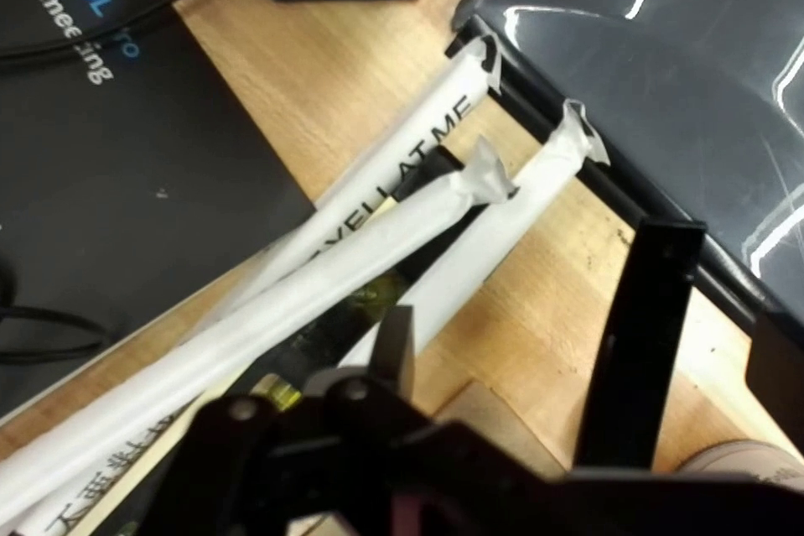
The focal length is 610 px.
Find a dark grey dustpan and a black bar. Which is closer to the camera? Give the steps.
Dark grey dustpan: at (689, 96), depth ≈ 22.0 cm
Black bar: at (643, 339), depth ≈ 14.2 cm
Comparison: 14.2 < 22.0
Answer: black bar
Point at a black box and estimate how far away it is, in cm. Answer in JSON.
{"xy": [170, 187], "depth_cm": 19.2}
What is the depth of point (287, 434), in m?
0.107
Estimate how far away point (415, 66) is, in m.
0.214
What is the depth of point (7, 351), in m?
0.168
